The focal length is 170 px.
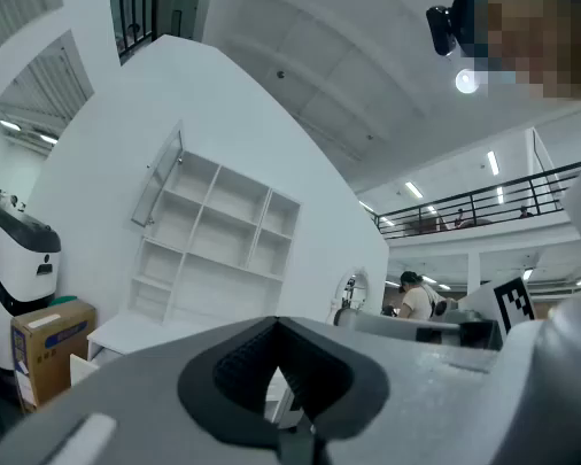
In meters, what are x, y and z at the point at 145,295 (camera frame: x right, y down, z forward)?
(-0.986, 0.443, 0.916)

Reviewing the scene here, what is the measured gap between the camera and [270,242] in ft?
4.695

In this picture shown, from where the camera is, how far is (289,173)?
1626 millimetres

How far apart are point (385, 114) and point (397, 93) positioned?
66.6 cm

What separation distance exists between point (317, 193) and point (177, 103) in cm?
160.7

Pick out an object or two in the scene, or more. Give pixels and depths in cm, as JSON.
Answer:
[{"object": "desk", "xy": [136, 332], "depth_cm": 61.0}]

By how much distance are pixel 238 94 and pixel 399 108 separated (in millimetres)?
4581

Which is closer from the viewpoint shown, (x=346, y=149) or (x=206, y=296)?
(x=206, y=296)

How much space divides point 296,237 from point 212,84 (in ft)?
5.849

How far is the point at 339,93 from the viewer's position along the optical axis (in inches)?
146.40

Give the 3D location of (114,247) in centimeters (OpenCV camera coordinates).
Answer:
(-120.9, 10.8, 85.0)

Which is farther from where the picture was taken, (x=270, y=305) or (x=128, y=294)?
(x=270, y=305)

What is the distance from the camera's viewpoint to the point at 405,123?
4.069 m

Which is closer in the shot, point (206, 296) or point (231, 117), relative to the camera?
point (206, 296)

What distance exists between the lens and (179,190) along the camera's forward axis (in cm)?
112.4

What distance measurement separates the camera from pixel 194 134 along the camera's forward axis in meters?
1.209

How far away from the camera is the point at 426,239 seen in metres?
3.420

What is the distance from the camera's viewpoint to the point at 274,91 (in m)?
3.774
